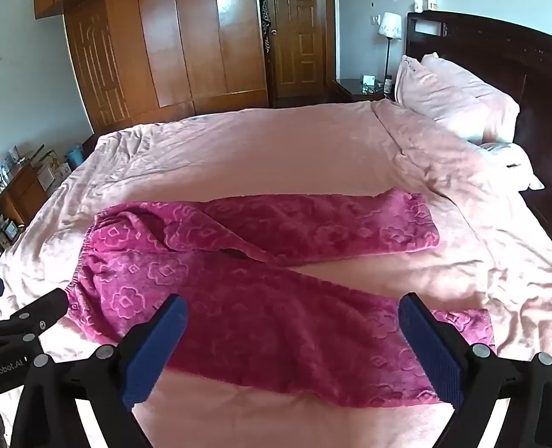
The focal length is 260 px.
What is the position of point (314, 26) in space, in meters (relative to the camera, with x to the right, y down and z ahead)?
(0.440, -2.448, 2.561)

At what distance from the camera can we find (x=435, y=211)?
1.941ft

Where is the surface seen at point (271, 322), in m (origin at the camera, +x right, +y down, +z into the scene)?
(-0.008, 0.163, 0.414)

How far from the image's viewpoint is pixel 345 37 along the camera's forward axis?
2349 mm

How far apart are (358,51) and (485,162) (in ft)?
7.324

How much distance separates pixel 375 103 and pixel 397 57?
0.509 meters

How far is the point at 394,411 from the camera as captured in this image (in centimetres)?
31.0

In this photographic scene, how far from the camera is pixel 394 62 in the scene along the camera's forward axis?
1.446 meters

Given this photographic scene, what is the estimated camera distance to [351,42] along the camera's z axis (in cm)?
223.2

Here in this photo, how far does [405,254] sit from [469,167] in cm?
36.3

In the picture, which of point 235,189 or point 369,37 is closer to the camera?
point 235,189

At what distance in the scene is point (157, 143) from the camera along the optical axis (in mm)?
1195

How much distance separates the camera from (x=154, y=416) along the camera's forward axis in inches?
12.61

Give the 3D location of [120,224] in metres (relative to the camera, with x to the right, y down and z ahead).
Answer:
(-0.392, 0.001, 0.582)

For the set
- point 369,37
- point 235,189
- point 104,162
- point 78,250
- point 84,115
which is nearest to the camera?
point 78,250

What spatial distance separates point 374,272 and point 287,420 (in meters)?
0.322

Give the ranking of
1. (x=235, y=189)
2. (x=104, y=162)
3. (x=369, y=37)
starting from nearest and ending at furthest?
(x=235, y=189) < (x=104, y=162) < (x=369, y=37)

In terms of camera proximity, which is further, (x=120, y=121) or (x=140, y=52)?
(x=120, y=121)

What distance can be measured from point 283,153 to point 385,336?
74.5 cm

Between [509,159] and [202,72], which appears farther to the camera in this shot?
[202,72]

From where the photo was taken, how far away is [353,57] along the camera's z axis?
227.9 centimetres

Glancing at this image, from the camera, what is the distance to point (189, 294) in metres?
0.469

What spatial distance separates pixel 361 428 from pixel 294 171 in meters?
0.742
